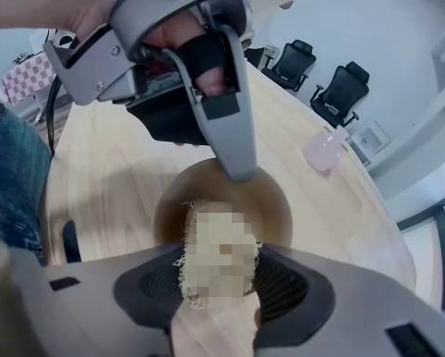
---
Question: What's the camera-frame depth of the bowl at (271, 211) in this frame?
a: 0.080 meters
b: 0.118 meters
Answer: b

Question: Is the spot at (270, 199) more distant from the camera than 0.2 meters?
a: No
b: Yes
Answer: a

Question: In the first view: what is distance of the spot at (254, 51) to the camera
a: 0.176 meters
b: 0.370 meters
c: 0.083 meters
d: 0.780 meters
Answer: d

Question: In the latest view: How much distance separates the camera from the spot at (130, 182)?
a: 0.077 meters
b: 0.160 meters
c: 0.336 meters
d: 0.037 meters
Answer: b

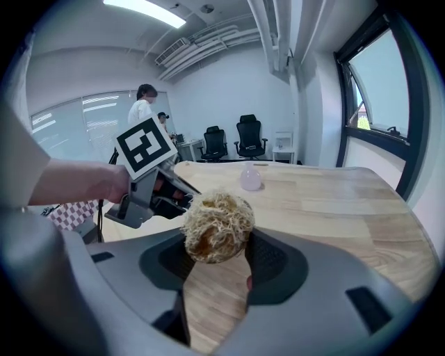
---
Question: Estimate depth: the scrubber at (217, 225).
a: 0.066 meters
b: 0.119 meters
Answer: a

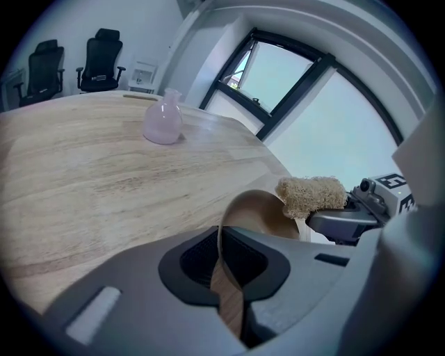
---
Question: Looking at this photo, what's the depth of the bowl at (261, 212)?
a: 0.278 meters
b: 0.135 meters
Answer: b

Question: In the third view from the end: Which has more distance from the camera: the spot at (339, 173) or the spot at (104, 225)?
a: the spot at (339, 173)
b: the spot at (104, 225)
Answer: a

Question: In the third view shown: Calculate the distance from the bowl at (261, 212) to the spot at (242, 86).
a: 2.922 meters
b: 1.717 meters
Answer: b

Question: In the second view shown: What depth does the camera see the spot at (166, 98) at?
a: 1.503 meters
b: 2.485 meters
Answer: b

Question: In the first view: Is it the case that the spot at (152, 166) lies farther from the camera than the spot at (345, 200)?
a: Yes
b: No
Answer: b

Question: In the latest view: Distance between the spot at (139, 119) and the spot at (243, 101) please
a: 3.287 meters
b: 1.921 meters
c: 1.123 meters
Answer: c

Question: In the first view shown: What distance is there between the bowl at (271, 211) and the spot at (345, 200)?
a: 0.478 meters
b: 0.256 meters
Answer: b

